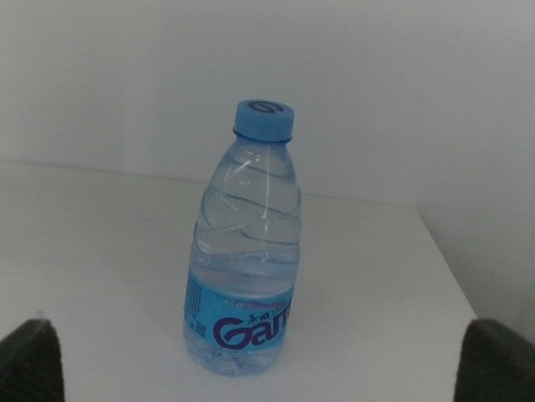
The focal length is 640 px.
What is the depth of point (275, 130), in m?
0.334
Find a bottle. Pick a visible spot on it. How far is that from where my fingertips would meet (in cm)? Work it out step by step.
Where the fingertips would meet: at (256, 373), depth ≈ 11.9 cm
Bottle: at (243, 268), depth ≈ 35.8 cm
Ahead = object depth - fingertip depth = 35.8 - 11.9 = 23.9 cm
Right of the fingertips ≈ 0.8 cm
Down from the fingertips ≈ 0.6 cm
Straight-line distance = √(ahead² + right² + down²) = √(23.9² + 0.8² + 0.6²) = 23.9 cm
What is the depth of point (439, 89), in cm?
60.5
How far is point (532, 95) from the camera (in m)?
0.605
